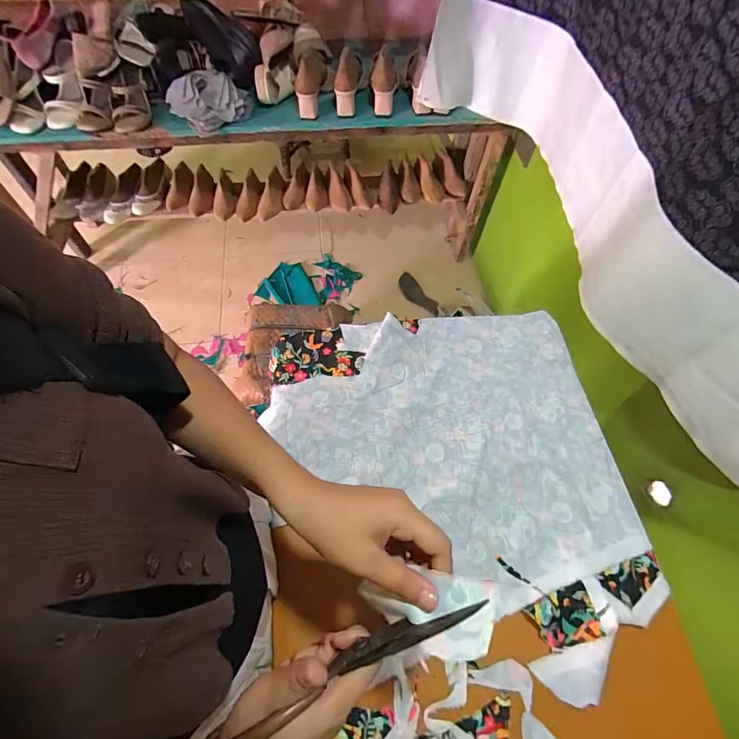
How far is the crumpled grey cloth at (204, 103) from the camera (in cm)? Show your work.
Opposite edges: (180, 76), (236, 123)
Real span: about 19.0 cm
Apparent span = sqrt((236 - 180)^2 + (123 - 76)^2) = 73 px
Focal length: about 400 px
Distance = focal length * real span / apparent span = 400 * 19.0 / 73 = 104.1 cm
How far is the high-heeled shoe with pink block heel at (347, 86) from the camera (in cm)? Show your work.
Opposite edges: (349, 48), (338, 117)
Real span: about 18.6 cm
Apparent span = sqrt((349 - 338)^2 + (117 - 48)^2) = 70 px
Distance = focal length * real span / apparent span = 400 * 18.6 / 70 = 106.3 cm
